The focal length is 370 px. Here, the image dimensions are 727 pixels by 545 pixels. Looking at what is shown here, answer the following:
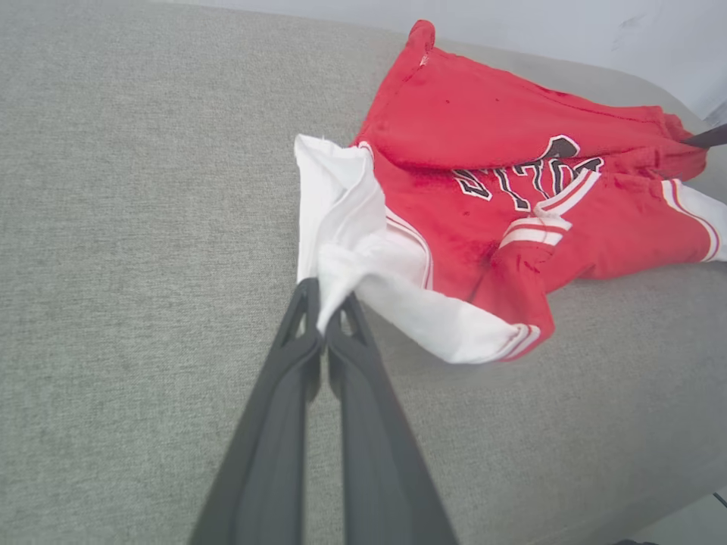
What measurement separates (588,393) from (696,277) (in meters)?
0.178

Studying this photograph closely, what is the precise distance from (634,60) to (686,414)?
0.859 meters

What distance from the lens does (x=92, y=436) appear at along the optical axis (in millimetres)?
150

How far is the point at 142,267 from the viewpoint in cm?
18.5

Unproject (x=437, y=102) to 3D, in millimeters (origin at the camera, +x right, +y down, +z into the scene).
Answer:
(57, -132, 285)

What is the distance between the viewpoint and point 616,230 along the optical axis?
271 millimetres

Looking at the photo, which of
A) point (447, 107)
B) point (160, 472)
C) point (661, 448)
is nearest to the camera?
point (160, 472)

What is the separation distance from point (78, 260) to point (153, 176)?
65mm

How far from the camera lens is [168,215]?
0.662 ft

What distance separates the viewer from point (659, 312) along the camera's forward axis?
0.283 m

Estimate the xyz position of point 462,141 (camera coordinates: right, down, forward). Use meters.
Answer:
(0.071, -0.095, 0.269)

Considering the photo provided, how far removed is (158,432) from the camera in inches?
6.22

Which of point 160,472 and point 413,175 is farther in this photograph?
point 413,175

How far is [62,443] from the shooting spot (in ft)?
0.476

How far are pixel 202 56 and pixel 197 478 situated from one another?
0.304 meters

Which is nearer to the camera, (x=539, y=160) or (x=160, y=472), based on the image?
(x=160, y=472)

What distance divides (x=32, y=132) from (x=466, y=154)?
28.3 cm

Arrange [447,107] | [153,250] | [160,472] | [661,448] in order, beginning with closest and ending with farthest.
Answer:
[160,472]
[153,250]
[661,448]
[447,107]

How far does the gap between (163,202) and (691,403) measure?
1.189 feet

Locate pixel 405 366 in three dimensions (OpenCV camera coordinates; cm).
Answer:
(2.2, 5.1, 20.5)

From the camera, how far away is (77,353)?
159 mm

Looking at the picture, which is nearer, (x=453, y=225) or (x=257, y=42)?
(x=453, y=225)

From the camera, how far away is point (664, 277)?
0.302m
